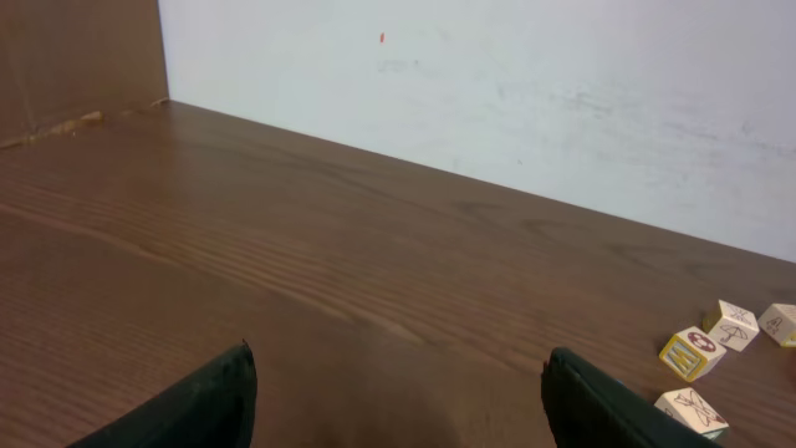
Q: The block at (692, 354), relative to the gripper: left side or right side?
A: right
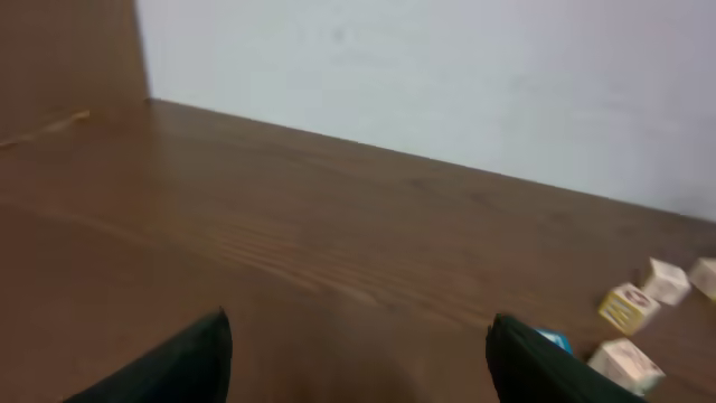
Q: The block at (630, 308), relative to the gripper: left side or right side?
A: right
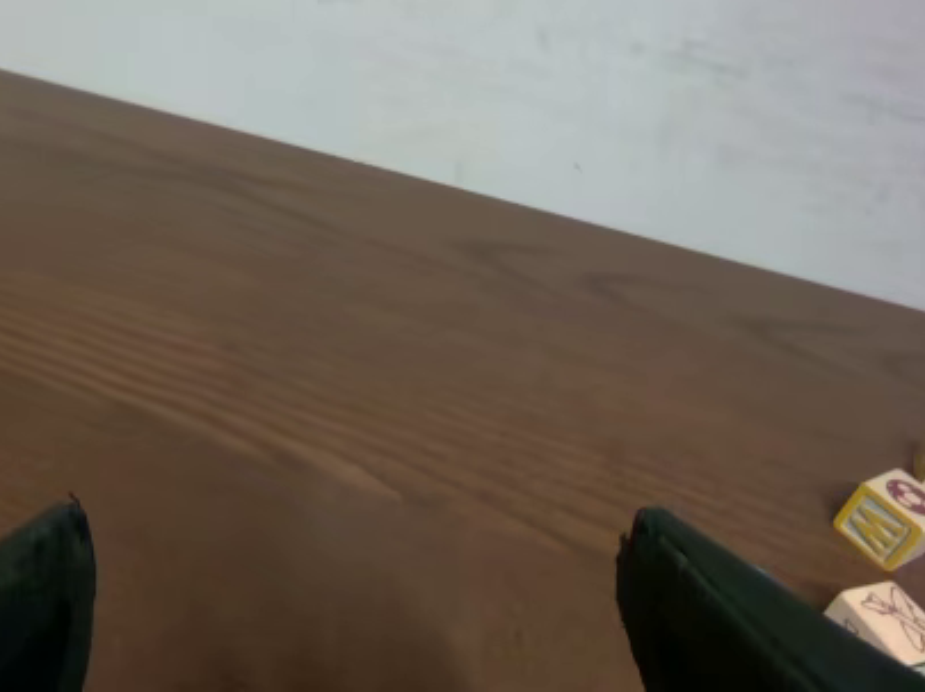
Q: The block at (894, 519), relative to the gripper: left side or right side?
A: right
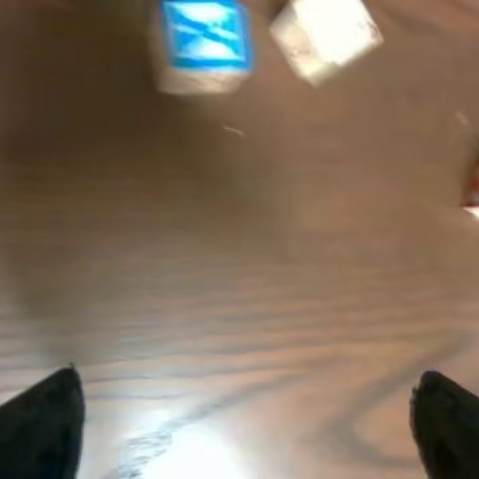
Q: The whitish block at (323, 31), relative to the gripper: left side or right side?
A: right
